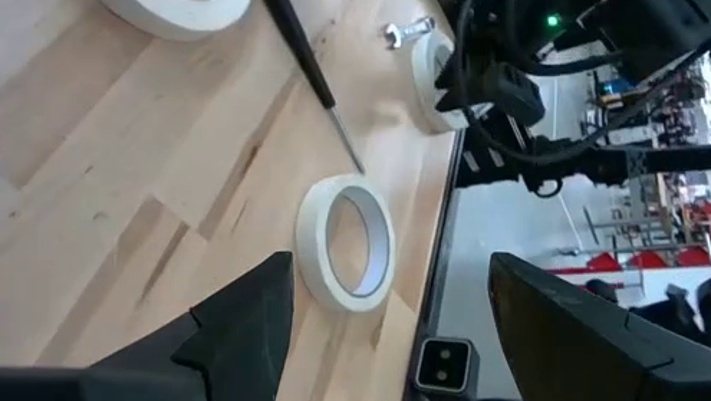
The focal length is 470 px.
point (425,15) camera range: 544 millimetres.
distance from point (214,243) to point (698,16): 355 millimetres.
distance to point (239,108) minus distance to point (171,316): 55 millimetres.
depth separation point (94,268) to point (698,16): 115 millimetres.
